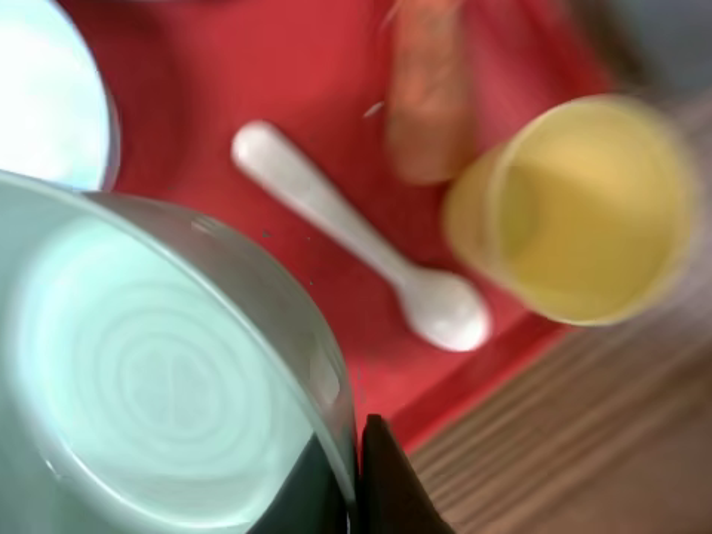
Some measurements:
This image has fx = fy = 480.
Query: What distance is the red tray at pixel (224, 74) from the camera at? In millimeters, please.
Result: I'd say 221 millimeters.
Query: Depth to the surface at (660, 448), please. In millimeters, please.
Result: Around 276 millimeters.
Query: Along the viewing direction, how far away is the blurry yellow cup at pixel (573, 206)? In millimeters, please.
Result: The depth is 205 millimeters.
